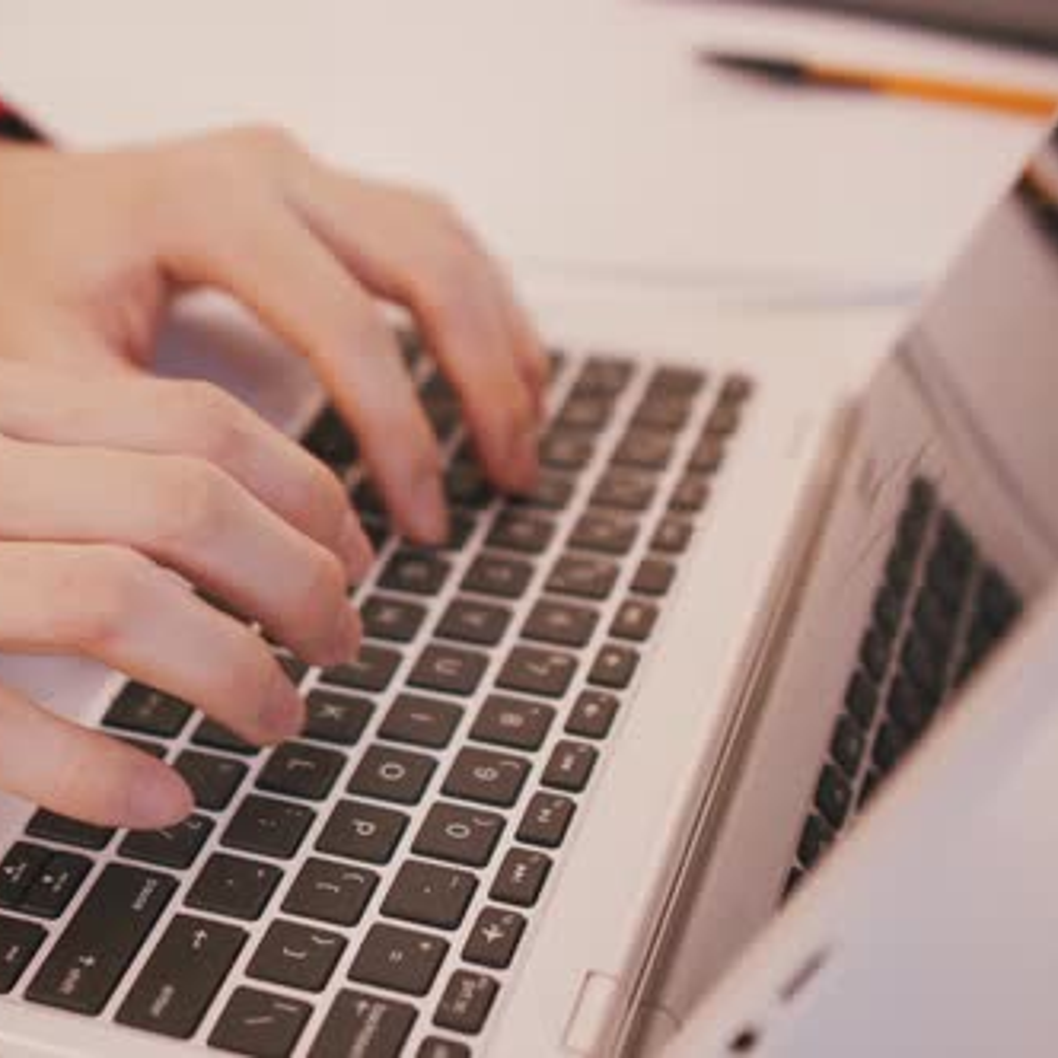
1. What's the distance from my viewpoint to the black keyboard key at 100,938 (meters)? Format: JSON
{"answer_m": 0.545}
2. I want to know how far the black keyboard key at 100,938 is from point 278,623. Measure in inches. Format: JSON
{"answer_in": 3.0}
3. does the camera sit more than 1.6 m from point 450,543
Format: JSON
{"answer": false}
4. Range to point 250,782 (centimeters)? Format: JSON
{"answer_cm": 58.0}
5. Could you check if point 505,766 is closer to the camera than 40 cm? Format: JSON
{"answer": false}
